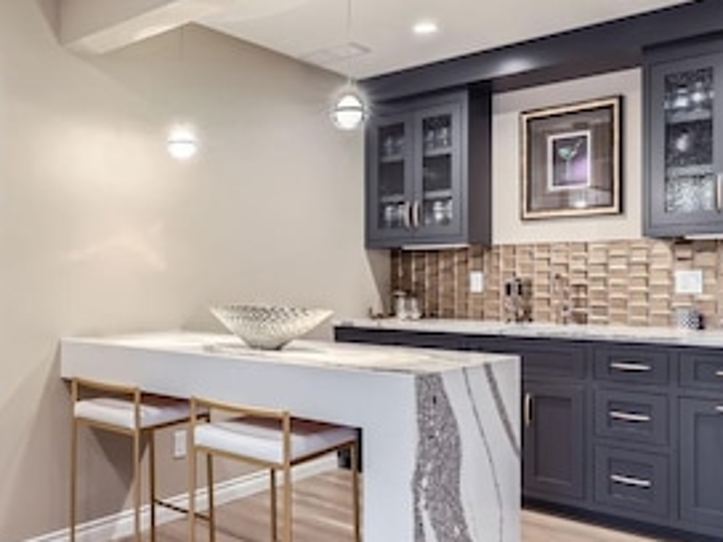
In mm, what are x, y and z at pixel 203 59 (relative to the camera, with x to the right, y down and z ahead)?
(-834, -1083, 3986)

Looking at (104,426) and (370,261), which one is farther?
(370,261)

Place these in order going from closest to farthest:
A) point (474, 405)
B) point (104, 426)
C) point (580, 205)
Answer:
1. point (474, 405)
2. point (104, 426)
3. point (580, 205)

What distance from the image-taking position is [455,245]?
4825 millimetres

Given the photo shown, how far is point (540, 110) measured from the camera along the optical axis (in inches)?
188

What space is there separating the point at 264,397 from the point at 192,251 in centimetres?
161

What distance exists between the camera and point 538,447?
13.3ft

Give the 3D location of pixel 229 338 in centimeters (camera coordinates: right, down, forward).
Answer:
(-60, 31, 338)

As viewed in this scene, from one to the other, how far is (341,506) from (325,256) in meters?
1.53

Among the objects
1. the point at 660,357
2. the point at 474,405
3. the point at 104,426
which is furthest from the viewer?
the point at 660,357

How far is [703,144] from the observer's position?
3.95 metres

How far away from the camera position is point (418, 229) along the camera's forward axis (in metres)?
4.91

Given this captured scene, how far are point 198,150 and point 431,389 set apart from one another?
2.22m

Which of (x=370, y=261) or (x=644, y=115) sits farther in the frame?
(x=370, y=261)

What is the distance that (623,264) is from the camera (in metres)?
4.46

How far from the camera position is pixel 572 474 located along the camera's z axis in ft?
12.9

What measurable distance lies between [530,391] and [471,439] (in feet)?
5.85

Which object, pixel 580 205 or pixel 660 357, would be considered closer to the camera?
pixel 660 357

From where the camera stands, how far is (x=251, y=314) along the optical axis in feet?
8.96

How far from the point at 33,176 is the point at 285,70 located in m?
1.85

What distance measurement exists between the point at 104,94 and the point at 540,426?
268cm

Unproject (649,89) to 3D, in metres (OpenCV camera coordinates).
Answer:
(1.40, -0.89, 4.09)

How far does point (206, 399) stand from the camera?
2.58m
